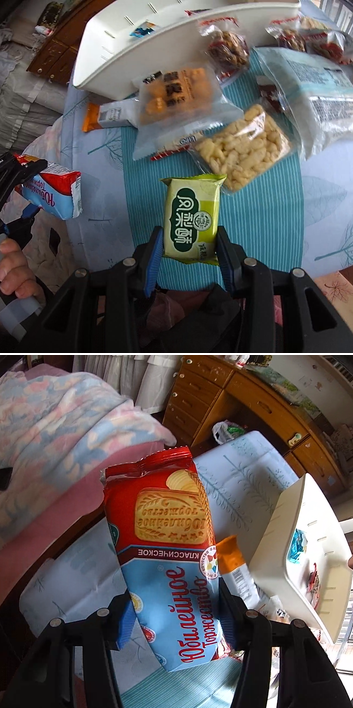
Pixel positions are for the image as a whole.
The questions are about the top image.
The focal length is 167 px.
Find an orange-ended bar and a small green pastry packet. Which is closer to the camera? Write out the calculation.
Orange-ended bar: at (107, 115), depth ≈ 21.2 cm
Small green pastry packet: at (192, 217), depth ≈ 10.9 cm
Depths: 10.9 < 21.2
Closer to the camera: small green pastry packet
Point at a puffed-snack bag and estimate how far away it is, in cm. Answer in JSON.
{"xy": [240, 152], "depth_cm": 15.6}
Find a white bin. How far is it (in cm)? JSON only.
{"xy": [145, 52], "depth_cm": 13.2}
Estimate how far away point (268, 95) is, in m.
0.160
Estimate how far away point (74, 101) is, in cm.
27.3
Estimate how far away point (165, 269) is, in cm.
21.1
